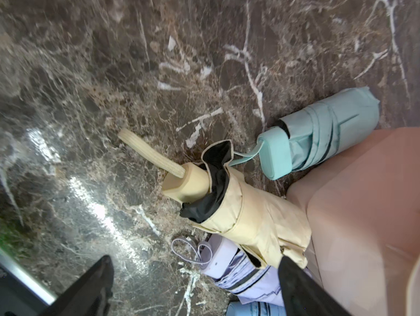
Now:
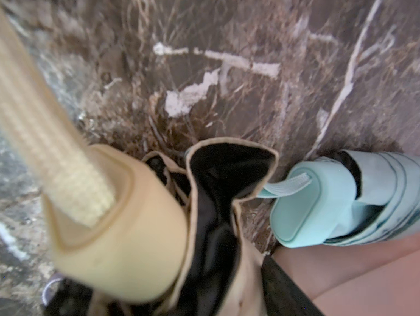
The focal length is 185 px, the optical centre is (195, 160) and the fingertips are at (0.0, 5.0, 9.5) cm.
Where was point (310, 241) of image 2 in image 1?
[285, 171]
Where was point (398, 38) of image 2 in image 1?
[268, 65]
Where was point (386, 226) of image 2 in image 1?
[322, 142]
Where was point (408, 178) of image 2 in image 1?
[318, 113]
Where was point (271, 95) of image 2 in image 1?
[225, 118]
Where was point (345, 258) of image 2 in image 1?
[324, 172]
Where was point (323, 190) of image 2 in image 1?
[269, 143]
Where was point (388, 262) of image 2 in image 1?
[351, 162]
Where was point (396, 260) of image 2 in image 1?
[357, 158]
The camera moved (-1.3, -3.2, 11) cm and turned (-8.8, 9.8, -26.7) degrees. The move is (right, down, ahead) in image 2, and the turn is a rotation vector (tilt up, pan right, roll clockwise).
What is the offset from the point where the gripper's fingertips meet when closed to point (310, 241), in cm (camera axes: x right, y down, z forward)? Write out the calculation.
In image 1: (285, 171)
Lens distortion: small
Without the rotation = (285, 171) rotated by (8.8, -9.8, 26.7) degrees = (242, 173)
Shift in x = 242 − 310 = -68 px
Pixels from centre = 242 − 195 = 47 px
Depth = (focal length × move right − pixels from centre × move ahead) / shift = (185 × (-1.3) − 47 × 11) / (-68) = (-240.5 − 517) / (-68) = -757.5 / (-68) = 11.1 cm
Right of the camera ≈ 7.0 cm
Down from the camera ≈ 4.5 cm
From the fingertips = (right, down, depth) − fingertips = (7.0, 4.5, 11.1) − (0.0, 5.0, 9.5) = (7.0, -0.5, 1.6) cm
Between the fingers? no
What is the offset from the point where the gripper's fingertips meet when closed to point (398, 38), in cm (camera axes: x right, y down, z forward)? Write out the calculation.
In image 1: (268, 65)
Lens distortion: small
Without the rotation = (268, 65) rotated by (8.8, -9.8, 26.7) degrees = (279, 73)
Shift in x = 279 − 398 = -119 px
Pixels from centre = 279 − 195 = 84 px
Depth = (focal length × move right − pixels from centre × move ahead) / shift = (185 × (-1.3) − 84 × 11) / (-119) = (-240.5 − 924) / (-119) = -1164.5 / (-119) = 9.8 cm
Right of the camera ≈ 10.9 cm
Down from the camera ≈ -6.0 cm
From the fingertips = (right, down, depth) − fingertips = (10.9, -6.0, 9.8) − (0.0, 5.0, 9.5) = (10.9, -11.0, 0.3) cm
Between the fingers? no
